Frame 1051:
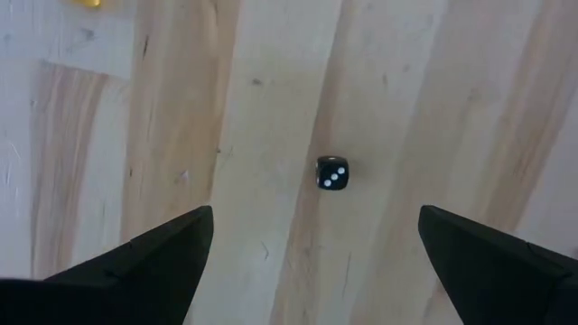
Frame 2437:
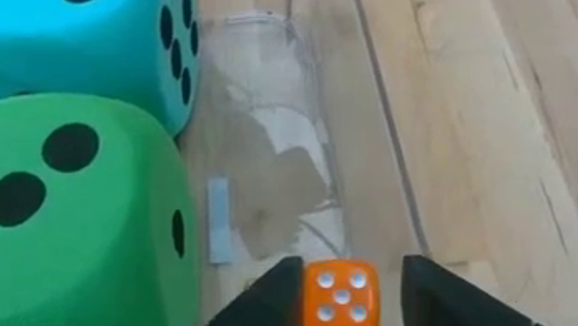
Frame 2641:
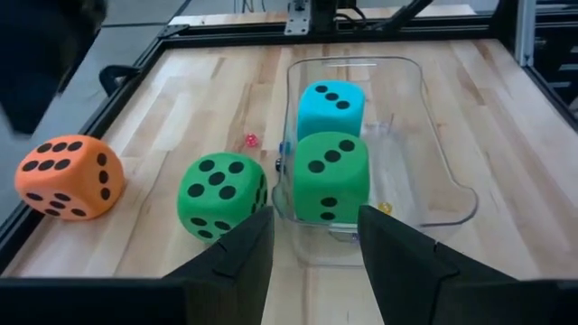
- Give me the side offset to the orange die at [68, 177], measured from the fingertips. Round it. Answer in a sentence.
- To be in line with the orange die at [68, 177], the fingertips should slide 26 centimeters to the left.
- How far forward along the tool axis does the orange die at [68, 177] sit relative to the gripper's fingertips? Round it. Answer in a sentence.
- Ignoring sideways offset, the orange die at [68, 177] is ahead of the fingertips along the gripper's axis by 20 centimeters.
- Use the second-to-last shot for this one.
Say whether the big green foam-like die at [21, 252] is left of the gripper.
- Yes.
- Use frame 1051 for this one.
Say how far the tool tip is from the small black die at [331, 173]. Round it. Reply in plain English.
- Distance from the fingertips to the small black die at [331, 173]: 3 centimeters.
